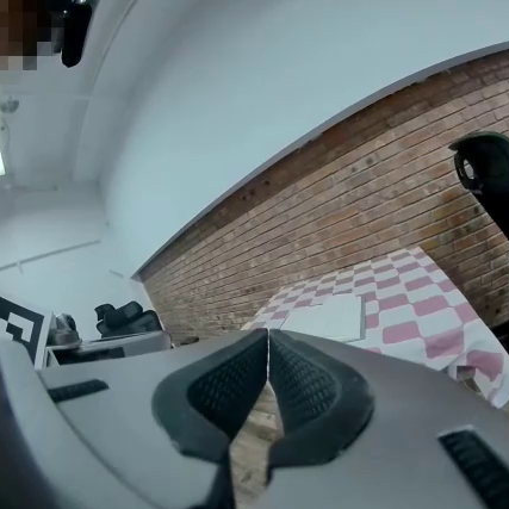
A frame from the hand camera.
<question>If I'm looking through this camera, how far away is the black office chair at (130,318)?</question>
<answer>Approx. 129.7 cm</answer>
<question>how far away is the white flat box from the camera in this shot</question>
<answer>Approx. 50.0 cm</answer>
